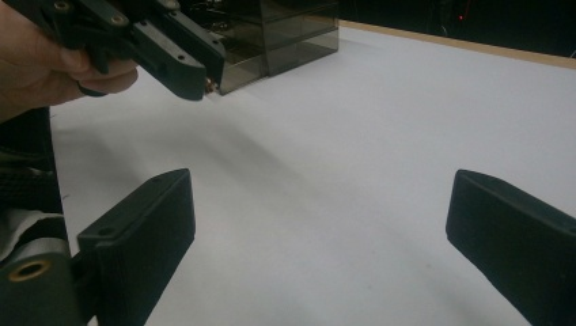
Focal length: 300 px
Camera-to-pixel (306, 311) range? 15.0 centimeters or so.
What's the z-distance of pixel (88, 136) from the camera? Maybe 31.6 centimeters.
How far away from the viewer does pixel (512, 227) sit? Roughly 7.2 centimeters.
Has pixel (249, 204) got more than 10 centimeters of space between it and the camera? yes
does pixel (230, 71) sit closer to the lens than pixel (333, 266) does no
